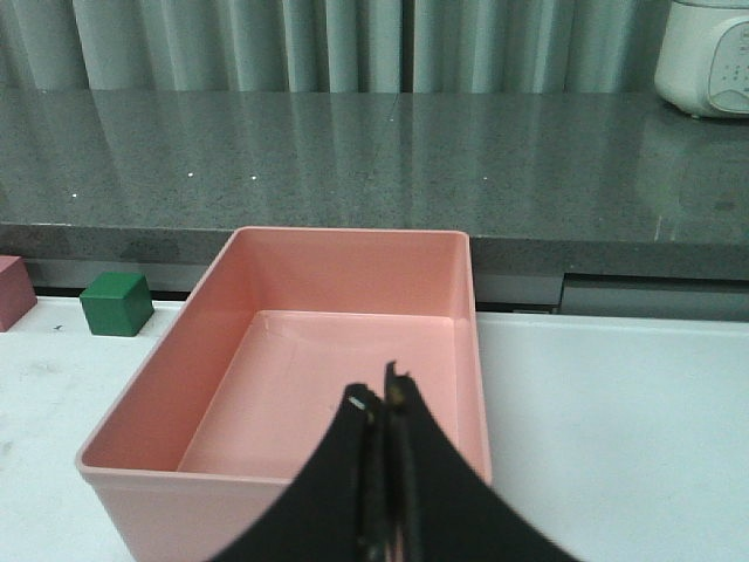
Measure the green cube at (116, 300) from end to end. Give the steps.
Physical size ≈ 6.6 cm
Endpoints: (116, 273), (116, 335)
Size in pixels = 335 - 273 = 62 px
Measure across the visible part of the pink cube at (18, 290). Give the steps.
Physical size ≈ 6.9 cm
Endpoints: (18, 256), (18, 319)
Size in pixels = 319 - 256 = 63 px
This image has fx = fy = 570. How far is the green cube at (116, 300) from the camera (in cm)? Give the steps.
Depth = focal length · physical size / size in pixels = 570 · 6.6 / 62 = 60.7 cm
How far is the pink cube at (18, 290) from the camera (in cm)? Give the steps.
Depth = focal length · physical size / size in pixels = 570 · 6.9 / 63 = 62.4 cm
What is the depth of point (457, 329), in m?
0.578
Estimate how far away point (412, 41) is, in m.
1.123
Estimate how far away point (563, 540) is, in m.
0.398
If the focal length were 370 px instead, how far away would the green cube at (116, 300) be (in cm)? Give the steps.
Depth = focal length · physical size / size in pixels = 370 · 6.6 / 62 = 39.4 cm
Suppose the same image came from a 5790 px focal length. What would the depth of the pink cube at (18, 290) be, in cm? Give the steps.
Depth = focal length · physical size / size in pixels = 5790 · 6.9 / 63 = 634.1 cm
